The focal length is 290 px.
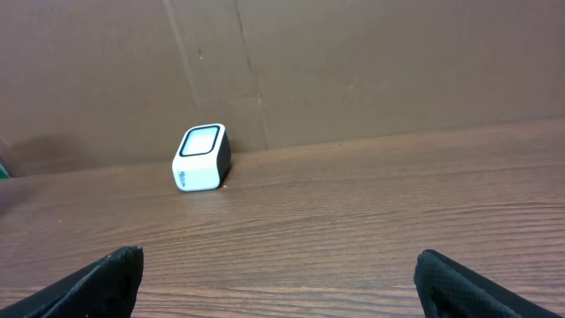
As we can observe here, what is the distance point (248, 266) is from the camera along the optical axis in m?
0.345

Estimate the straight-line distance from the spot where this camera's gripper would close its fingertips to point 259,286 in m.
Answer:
0.244

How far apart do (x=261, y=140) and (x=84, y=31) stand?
1.459 feet

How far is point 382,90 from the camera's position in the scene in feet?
1.832

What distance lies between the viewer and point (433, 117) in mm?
564

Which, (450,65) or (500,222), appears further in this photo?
(450,65)

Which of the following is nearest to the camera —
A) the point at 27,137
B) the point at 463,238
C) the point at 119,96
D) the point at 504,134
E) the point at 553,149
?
the point at 463,238

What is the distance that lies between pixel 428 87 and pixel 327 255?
0.395 m

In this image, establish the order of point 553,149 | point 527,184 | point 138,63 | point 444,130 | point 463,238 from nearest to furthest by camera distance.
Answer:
1. point 463,238
2. point 527,184
3. point 553,149
4. point 444,130
5. point 138,63

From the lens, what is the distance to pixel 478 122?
55.5cm

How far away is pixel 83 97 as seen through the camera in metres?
0.686

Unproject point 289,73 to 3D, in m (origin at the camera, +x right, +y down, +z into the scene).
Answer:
(0.018, -0.168, 0.574)

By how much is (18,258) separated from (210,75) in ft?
1.495

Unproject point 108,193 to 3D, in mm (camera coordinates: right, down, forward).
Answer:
(-368, 75, 609)

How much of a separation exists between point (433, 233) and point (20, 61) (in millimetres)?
917

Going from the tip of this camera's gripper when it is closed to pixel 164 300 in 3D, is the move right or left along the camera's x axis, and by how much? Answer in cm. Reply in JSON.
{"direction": "left", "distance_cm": 13.0}

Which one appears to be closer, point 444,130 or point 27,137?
point 444,130

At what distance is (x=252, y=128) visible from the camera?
2.113 ft

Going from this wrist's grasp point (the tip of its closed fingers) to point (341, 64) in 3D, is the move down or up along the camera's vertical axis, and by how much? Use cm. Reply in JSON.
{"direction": "up", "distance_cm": 21.3}

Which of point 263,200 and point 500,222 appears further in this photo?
point 263,200

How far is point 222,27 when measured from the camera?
1.820 feet

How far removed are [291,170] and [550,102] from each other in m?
0.487

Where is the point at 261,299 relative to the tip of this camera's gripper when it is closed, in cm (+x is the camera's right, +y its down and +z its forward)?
(-1.9, 11.3, 20.4)

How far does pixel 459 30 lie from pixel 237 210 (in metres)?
0.486

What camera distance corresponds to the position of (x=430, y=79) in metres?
0.534

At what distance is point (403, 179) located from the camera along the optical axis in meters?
0.443

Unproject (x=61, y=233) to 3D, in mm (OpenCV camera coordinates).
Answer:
(-382, 132, 495)
